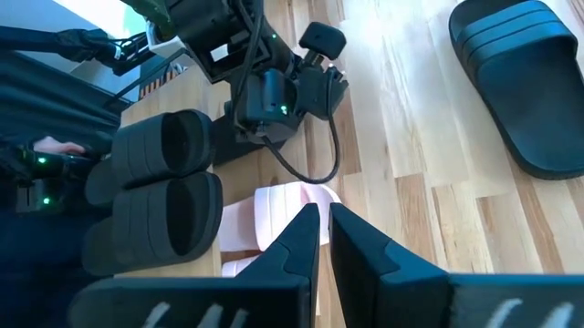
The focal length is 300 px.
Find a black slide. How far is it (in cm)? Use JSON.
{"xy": [159, 231], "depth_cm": 32.1}
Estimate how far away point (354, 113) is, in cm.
47.1
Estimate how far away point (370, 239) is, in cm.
7.6
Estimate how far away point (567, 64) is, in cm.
33.0
